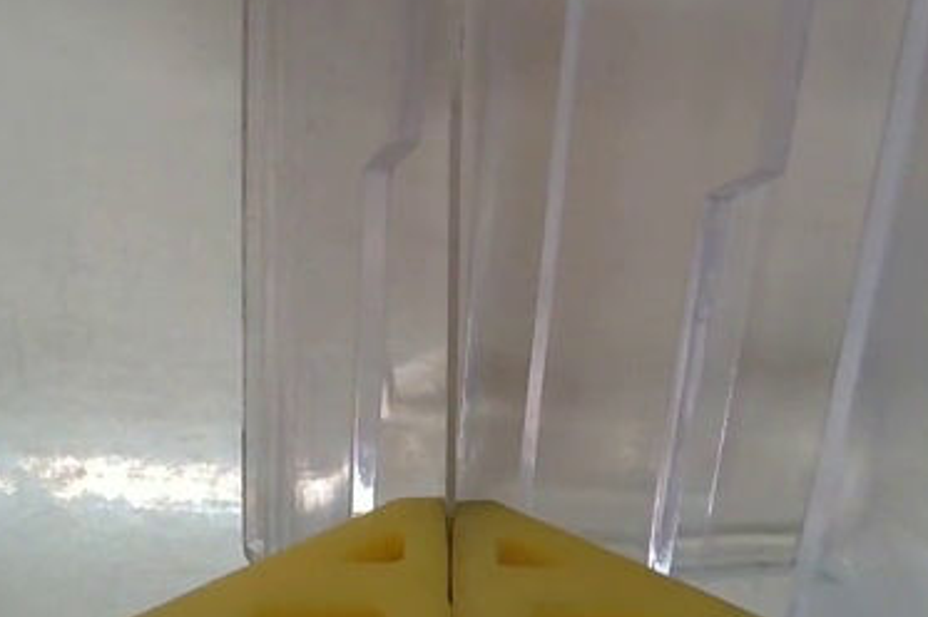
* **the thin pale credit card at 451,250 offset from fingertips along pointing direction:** 5.2 cm.
